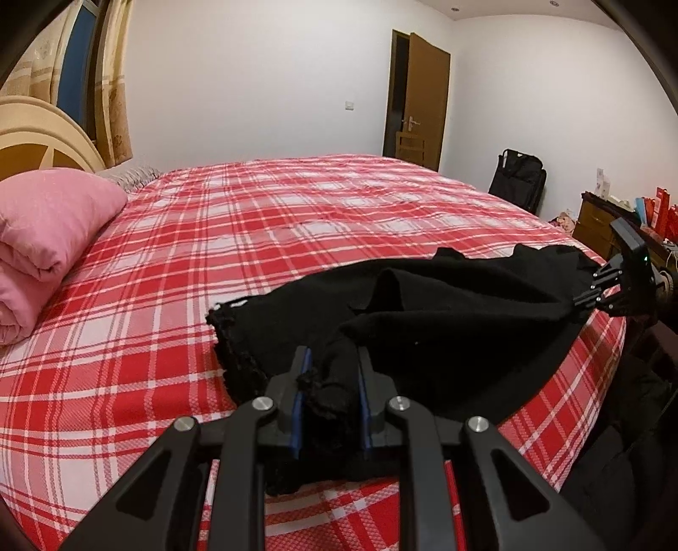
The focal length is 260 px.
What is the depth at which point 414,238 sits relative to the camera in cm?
41.9

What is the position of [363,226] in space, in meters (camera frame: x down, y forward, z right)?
(-0.107, 0.440, 0.055)

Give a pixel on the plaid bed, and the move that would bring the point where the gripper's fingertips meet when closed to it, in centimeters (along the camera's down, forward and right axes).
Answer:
(263, 237), offset (-11.3, 24.7, -10.2)

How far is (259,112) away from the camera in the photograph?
1696mm

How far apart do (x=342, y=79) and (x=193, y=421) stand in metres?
2.597

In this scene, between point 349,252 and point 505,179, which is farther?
point 505,179

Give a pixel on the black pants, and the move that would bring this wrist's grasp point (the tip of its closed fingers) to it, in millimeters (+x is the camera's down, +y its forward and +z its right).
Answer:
(445,321), offset (-16, 9, 66)

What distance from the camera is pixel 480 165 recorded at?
2203 millimetres

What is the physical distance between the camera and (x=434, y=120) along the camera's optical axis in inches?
87.36

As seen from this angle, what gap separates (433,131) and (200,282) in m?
2.926

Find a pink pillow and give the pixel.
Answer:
(46, 221)

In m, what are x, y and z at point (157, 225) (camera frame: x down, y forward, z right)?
(-0.123, 0.411, -0.337)

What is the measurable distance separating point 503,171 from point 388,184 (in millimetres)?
2000

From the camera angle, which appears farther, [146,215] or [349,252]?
[146,215]

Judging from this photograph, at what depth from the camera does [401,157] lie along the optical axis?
2.239 m

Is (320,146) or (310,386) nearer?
(310,386)

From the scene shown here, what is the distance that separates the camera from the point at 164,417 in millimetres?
135

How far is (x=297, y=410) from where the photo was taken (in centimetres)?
7.8

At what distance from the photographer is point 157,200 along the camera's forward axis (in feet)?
1.827

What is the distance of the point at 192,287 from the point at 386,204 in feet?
1.532
